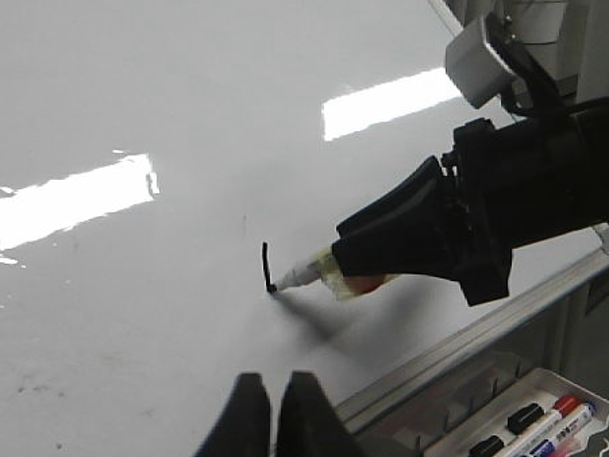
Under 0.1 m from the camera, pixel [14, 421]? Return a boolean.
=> False
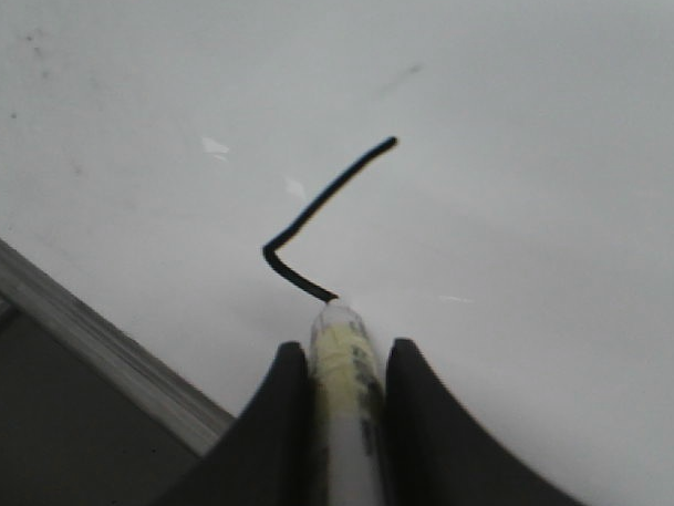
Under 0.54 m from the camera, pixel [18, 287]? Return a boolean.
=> True
